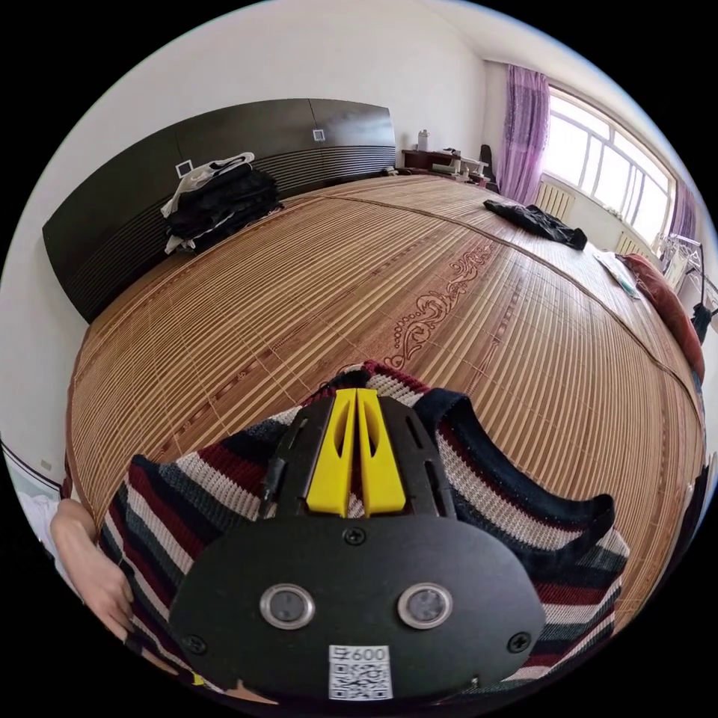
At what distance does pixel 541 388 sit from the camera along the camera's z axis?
6.83 inches

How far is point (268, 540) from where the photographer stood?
4.1 cm

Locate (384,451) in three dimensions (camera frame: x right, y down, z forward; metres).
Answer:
(0.010, 0.031, 0.076)

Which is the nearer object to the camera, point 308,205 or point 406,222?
point 406,222

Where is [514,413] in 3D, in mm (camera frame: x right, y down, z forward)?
(146, 41, 165)

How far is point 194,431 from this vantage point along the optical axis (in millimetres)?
166

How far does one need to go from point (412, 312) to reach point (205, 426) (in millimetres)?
254

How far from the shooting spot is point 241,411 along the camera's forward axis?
178 mm

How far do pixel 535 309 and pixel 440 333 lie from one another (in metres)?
0.173

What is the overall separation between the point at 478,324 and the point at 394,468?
0.717ft

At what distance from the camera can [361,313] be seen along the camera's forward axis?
0.788 feet

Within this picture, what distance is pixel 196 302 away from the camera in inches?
11.32

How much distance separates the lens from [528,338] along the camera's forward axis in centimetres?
20.8

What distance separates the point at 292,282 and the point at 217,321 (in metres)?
0.122

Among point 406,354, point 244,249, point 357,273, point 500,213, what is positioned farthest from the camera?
point 500,213

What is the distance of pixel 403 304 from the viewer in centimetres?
24.5

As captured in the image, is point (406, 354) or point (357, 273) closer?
point (406, 354)

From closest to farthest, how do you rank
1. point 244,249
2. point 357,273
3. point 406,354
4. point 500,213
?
point 406,354, point 357,273, point 244,249, point 500,213

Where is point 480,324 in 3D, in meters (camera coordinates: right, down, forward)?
(0.143, -0.053, 0.223)

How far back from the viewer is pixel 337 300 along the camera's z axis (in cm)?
25.5

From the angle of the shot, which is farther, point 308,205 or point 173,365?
point 308,205

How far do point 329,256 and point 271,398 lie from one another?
254 mm

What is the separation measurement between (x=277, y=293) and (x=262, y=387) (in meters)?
0.148
